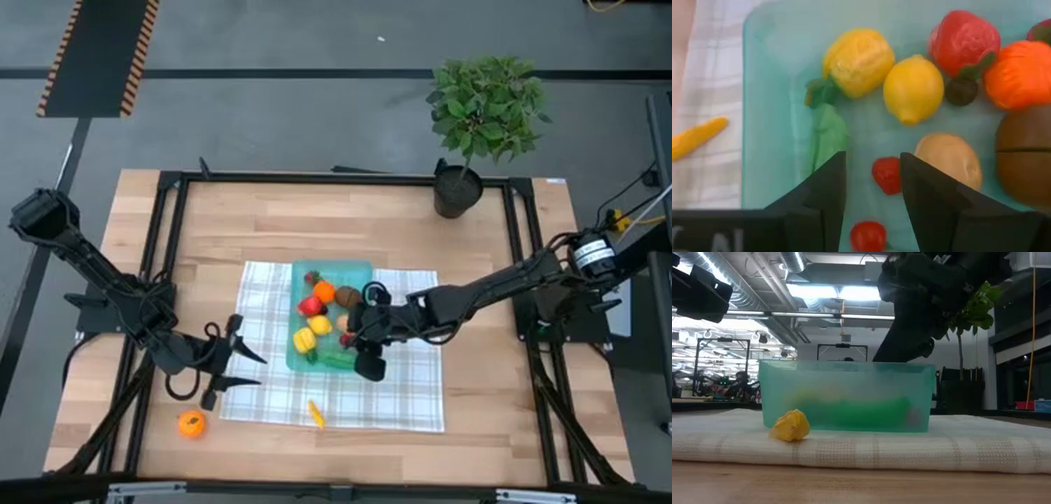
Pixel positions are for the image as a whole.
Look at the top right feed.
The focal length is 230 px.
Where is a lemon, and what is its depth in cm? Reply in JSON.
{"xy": [912, 89], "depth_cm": 15.8}
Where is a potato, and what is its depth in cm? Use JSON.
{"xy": [948, 157], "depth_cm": 14.1}
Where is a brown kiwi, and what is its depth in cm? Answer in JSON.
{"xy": [1043, 152], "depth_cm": 12.8}
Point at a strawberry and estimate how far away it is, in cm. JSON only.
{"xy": [964, 39], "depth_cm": 15.1}
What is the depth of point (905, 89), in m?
0.160
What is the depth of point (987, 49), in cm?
14.9
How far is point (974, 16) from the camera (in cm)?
15.6
